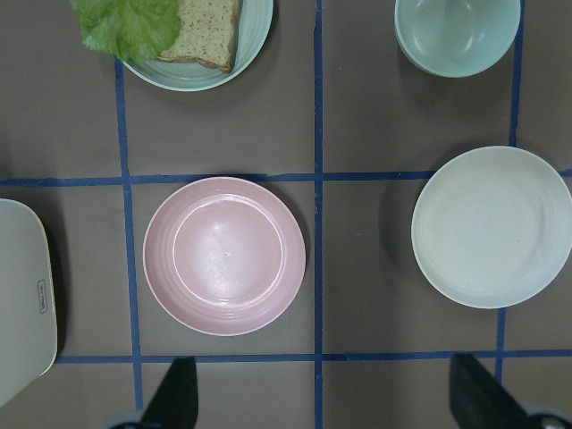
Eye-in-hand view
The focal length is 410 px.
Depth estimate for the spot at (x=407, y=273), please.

541mm

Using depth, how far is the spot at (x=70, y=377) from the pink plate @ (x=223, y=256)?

274mm

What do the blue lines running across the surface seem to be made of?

Blue tape

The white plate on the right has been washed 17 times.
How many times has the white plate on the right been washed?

17 times

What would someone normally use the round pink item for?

It is normally used for serving or holding food.

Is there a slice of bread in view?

Yes, near the top.

